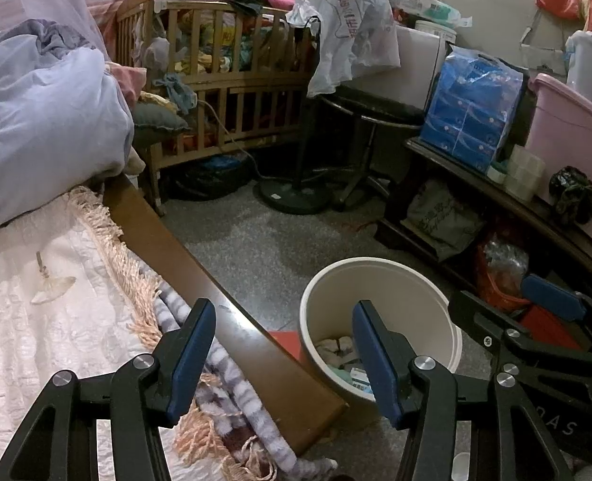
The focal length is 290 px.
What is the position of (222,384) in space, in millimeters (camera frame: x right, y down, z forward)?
(-59, 120, 216)

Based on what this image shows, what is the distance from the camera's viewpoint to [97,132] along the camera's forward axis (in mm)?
328

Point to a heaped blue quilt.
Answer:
(26, 130)

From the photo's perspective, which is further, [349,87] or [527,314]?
[349,87]

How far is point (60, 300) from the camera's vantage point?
0.245 metres

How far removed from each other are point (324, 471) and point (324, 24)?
3.620 feet

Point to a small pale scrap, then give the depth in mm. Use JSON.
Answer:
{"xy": [52, 282], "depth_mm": 258}

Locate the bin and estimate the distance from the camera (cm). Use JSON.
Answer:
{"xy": [382, 273], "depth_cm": 51.7}

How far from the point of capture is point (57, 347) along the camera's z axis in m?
0.202

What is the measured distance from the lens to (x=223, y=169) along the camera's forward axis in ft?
3.842

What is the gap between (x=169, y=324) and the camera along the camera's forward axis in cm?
23.9

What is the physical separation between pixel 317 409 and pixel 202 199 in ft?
3.659

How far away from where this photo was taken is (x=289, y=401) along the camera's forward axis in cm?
22.1

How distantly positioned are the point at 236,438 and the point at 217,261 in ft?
2.677

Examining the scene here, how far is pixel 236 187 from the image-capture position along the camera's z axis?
1.298 metres

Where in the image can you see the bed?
[3, 353]

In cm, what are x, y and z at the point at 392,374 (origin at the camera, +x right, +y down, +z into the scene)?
(3.0, 4.1, 7.9)

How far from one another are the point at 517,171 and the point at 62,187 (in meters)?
1.111

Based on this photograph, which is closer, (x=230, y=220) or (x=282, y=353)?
(x=282, y=353)

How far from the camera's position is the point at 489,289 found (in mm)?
793

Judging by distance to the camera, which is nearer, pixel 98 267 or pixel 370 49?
pixel 98 267
